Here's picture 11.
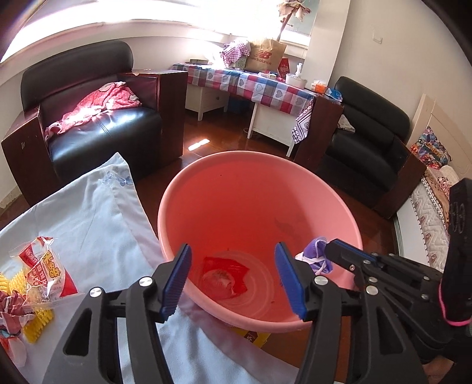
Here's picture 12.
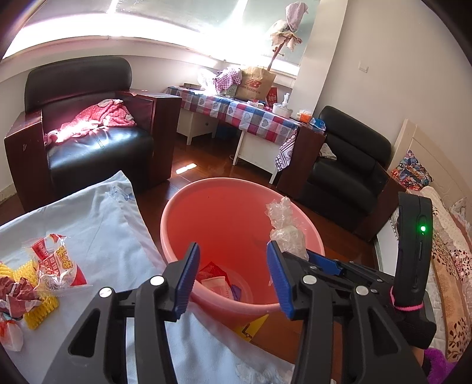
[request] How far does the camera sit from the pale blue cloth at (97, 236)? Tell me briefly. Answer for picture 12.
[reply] Maybe 19.1 cm.
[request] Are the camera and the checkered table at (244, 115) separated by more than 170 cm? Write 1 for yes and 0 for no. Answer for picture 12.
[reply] 0
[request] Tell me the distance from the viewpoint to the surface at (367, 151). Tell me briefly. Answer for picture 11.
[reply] 93.8 cm from the camera.
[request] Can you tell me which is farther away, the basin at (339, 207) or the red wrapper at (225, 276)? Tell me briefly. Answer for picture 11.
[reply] That's the red wrapper.
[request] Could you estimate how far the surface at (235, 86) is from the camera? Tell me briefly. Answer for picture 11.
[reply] 119.2 cm.
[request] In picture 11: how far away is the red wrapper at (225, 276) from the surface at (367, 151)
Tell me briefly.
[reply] Best guess: 118.7 cm.
